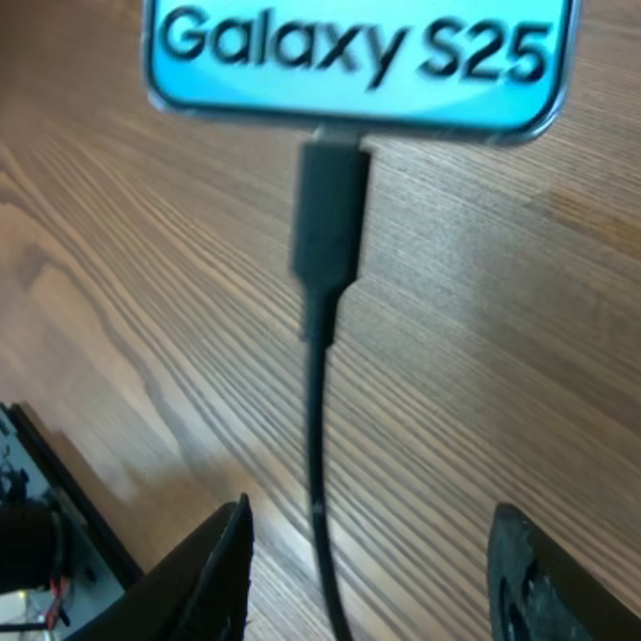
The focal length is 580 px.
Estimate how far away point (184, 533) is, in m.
0.40
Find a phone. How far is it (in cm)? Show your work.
Position in the image: (424, 68)
Edge pixels: (146, 71), (567, 71)
Size in pixels = 567 - 146 = 421 px
True size: about 6.8 cm
Depth = focal length * true size / size in pixels = 580 * 6.8 / 421 = 9.4 cm
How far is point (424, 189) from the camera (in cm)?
36.0
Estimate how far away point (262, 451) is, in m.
0.38
